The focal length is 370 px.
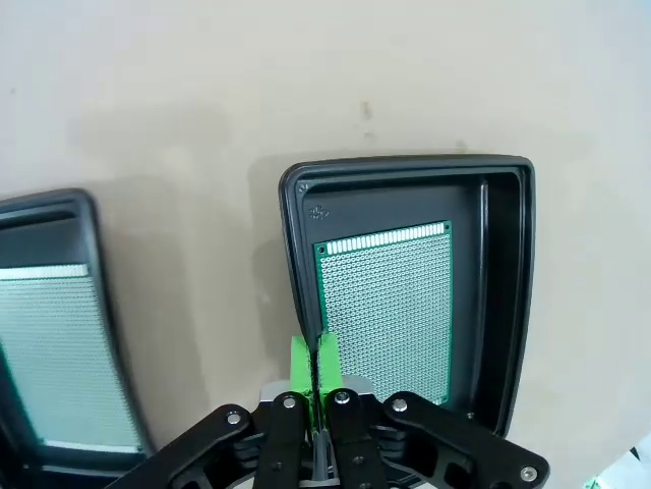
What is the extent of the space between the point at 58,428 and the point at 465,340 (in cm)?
25.2

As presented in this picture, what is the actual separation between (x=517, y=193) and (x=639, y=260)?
0.23 m

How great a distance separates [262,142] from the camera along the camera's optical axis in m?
0.17

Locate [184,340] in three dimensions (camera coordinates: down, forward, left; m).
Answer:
(0.047, 0.175, 0.071)

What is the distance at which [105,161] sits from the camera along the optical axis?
150mm

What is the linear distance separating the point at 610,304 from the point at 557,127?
16.9cm

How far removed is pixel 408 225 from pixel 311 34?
0.11 metres

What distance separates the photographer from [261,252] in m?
0.18

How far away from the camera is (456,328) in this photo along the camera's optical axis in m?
0.19

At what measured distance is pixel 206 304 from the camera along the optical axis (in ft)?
0.57

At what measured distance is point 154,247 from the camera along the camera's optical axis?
0.16 m

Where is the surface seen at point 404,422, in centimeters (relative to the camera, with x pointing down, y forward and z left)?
(4.8, 9.4, -2.2)

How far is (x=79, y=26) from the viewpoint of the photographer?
0.433 ft

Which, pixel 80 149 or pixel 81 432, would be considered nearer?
pixel 80 149

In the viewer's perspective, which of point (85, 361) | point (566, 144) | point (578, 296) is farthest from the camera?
point (578, 296)

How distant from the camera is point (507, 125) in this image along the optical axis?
19.6cm

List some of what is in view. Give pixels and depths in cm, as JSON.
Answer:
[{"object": "green board", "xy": [387, 311], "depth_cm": 17.4}, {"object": "black tray", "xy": [504, 295], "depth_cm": 18.4}]

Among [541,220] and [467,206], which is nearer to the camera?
[467,206]
